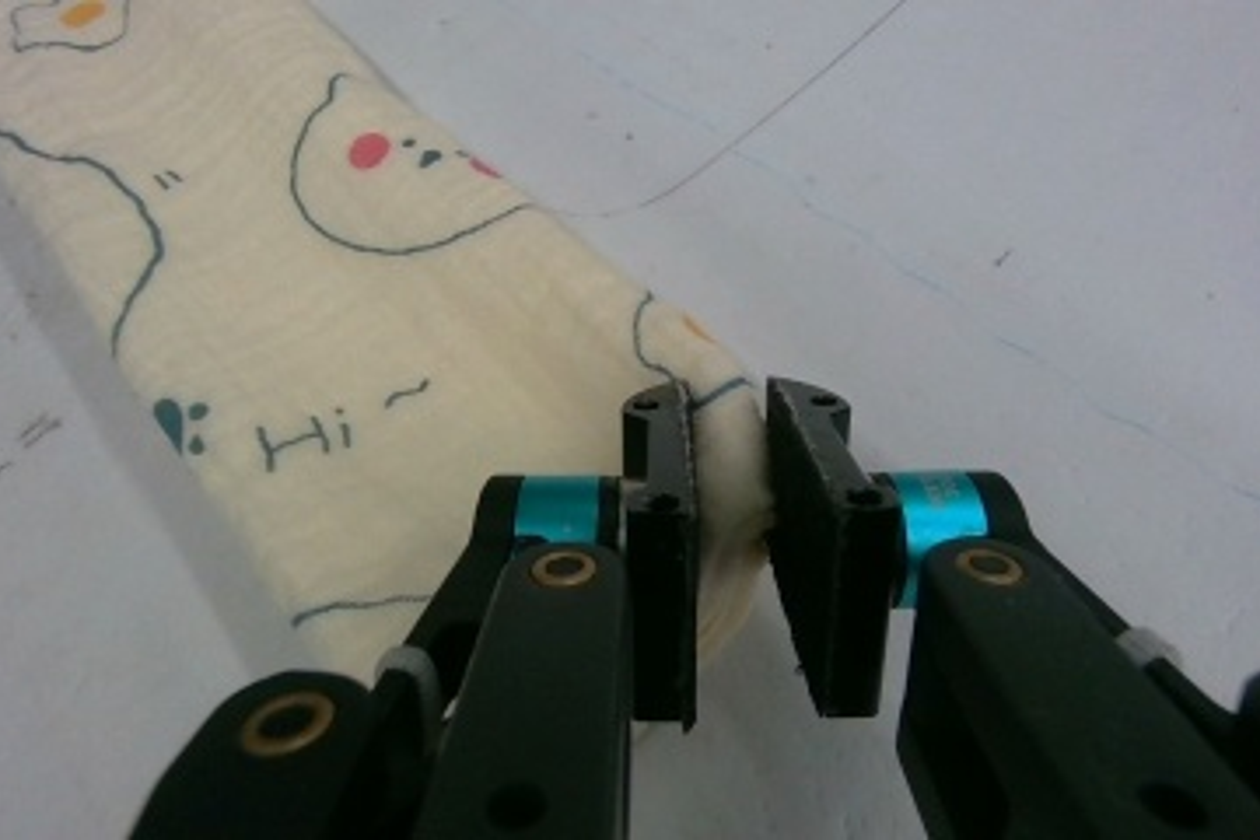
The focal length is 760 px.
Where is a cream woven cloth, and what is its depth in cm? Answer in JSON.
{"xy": [386, 344], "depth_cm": 11.0}
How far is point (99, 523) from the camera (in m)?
0.139
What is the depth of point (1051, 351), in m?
0.125
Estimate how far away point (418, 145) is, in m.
0.128
